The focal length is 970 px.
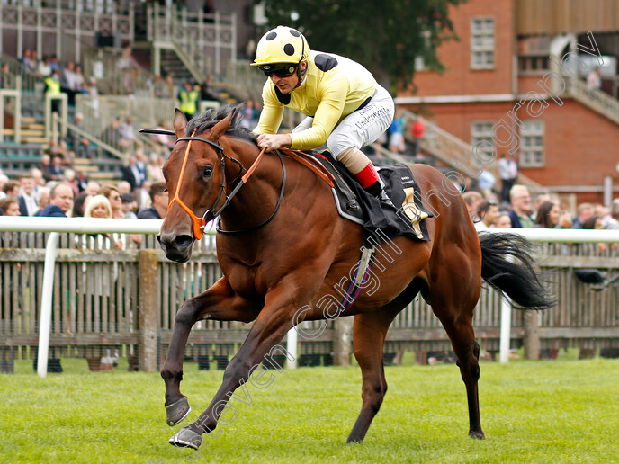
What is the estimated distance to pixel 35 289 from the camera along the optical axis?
7.45 m

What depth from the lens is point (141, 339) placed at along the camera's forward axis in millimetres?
7789

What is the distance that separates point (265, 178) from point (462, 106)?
27.6 metres

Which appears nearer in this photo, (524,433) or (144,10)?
(524,433)

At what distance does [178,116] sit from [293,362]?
4123 millimetres

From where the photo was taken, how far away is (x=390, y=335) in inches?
348

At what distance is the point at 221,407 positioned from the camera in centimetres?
442

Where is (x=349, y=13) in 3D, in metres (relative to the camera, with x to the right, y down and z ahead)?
(1.02, -5.56, 24.63)

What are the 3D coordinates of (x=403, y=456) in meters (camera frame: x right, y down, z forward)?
(0.48, 1.14, 4.92)

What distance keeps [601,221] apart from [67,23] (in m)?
15.0

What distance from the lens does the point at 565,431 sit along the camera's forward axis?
18.9ft

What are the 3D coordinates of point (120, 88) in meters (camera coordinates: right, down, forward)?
(-4.20, -3.19, 21.54)

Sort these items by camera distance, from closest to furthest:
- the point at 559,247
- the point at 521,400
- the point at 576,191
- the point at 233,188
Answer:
the point at 233,188
the point at 521,400
the point at 559,247
the point at 576,191

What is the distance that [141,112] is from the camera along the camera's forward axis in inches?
796

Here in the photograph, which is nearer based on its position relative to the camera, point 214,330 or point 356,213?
point 356,213

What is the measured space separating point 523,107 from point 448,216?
2541 cm

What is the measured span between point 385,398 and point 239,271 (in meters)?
2.48

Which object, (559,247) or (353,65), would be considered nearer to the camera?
(353,65)

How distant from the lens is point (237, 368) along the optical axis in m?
4.48

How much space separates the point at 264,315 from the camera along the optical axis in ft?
15.1

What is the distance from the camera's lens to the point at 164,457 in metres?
4.63

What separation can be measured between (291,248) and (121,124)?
48.3ft

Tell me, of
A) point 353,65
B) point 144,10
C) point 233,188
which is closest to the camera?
point 233,188
